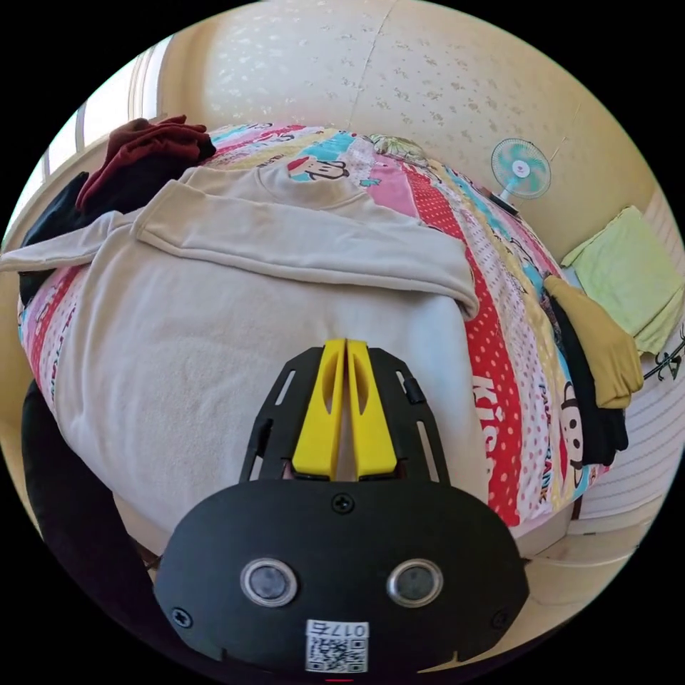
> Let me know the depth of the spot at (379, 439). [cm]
6.7 centimeters
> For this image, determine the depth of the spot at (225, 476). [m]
0.098 meters
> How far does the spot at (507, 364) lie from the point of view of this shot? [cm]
18.8 centimeters
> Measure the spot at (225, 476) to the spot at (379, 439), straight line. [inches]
4.1 inches
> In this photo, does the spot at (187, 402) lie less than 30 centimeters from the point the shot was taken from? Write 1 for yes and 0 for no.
1
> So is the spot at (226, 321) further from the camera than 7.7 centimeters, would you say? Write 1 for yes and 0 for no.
1
